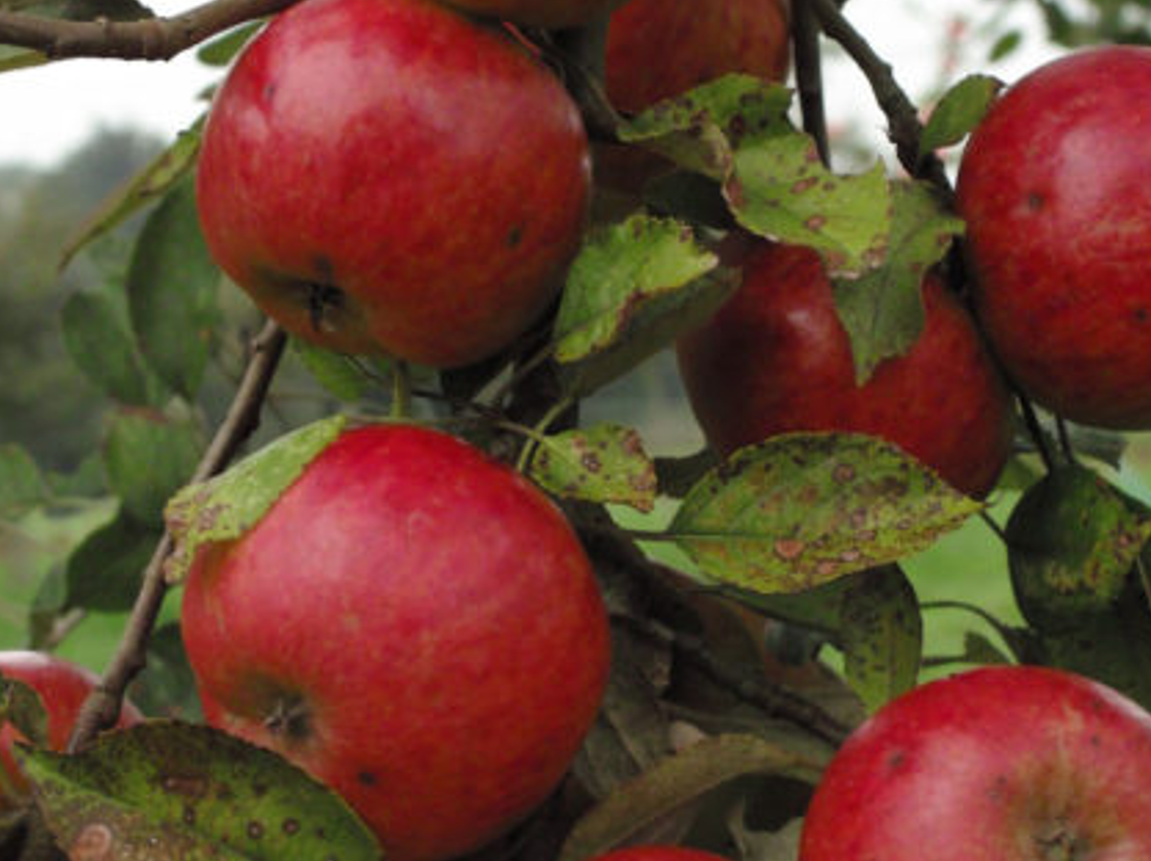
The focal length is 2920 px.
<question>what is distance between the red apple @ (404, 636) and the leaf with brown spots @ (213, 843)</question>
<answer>0.054 m</answer>
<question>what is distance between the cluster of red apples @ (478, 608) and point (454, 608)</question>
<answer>0.005 m</answer>
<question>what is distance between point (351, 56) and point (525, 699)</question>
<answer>0.127 m</answer>
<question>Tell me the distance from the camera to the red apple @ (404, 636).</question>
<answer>0.536 m</answer>
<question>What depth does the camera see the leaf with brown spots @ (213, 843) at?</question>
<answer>0.544 m</answer>
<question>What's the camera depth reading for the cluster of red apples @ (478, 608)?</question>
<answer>0.538 m</answer>
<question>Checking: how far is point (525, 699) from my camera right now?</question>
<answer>0.543 m</answer>
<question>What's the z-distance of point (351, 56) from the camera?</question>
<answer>0.556 m</answer>
